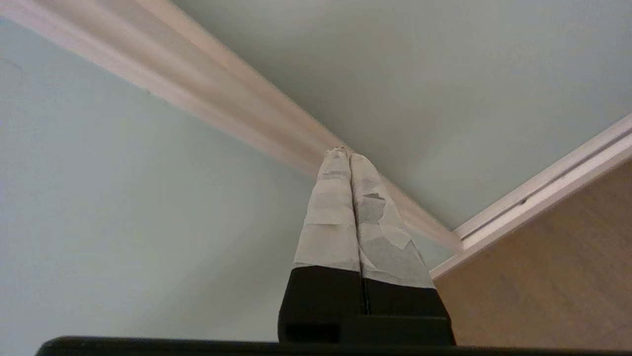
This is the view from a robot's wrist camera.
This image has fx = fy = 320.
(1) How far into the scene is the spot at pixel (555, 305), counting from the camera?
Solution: 651 millimetres
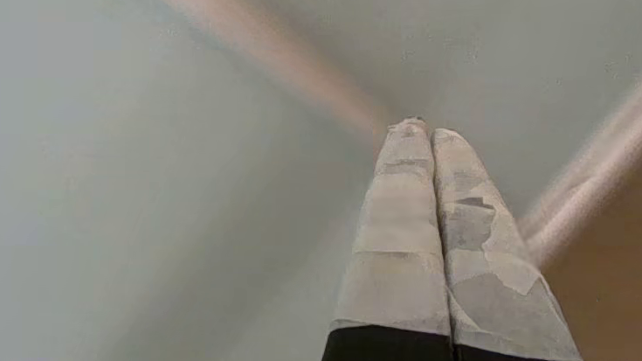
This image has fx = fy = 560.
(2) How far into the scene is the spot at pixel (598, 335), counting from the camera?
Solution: 819 millimetres
